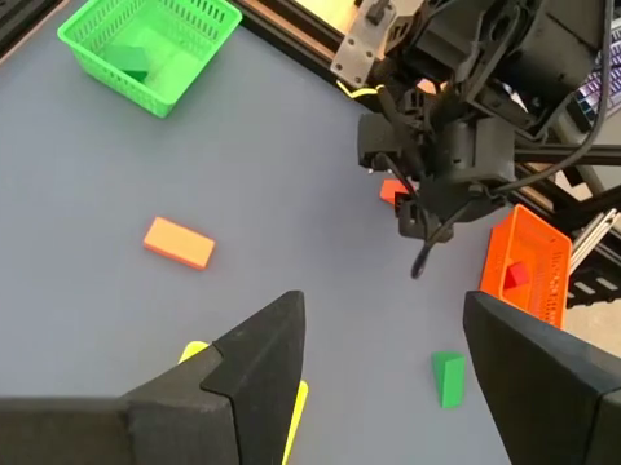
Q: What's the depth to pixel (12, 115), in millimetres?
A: 420mm
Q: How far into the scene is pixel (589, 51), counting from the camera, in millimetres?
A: 281mm
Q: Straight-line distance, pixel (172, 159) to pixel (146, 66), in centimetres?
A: 10.1cm
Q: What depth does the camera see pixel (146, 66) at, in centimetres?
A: 45.8cm
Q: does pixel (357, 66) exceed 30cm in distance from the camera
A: yes
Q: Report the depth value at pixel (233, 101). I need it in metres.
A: 0.514m
